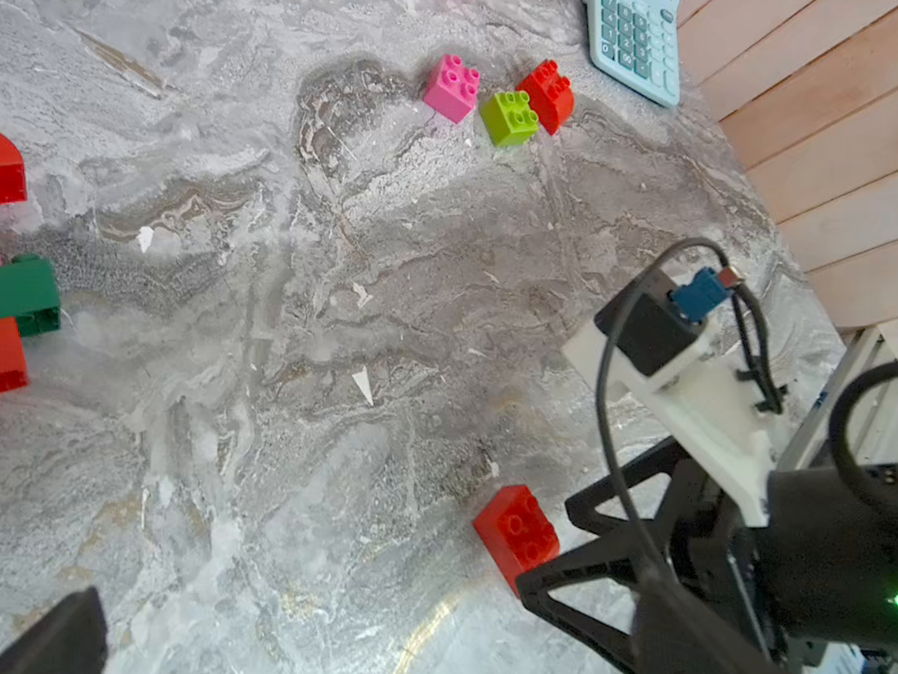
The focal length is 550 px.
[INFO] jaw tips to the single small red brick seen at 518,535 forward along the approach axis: 6 inches
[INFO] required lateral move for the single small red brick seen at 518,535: right
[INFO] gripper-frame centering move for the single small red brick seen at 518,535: right: 3 inches and down: 6 inches
